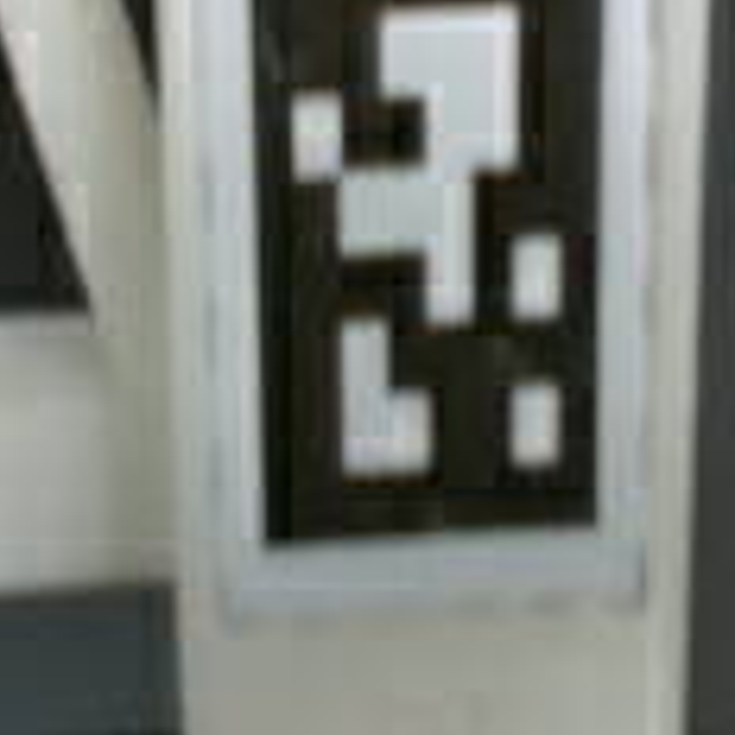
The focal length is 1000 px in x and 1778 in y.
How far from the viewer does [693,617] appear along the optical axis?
0.19m

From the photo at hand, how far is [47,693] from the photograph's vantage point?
177 mm

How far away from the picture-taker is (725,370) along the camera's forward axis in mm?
182

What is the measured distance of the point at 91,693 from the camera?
17.7cm

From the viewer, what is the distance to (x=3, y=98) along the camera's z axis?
0.541ft

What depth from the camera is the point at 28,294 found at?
169 mm

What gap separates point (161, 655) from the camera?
17.9 cm

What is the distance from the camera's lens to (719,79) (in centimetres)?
17.5

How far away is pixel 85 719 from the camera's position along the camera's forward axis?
0.18 meters
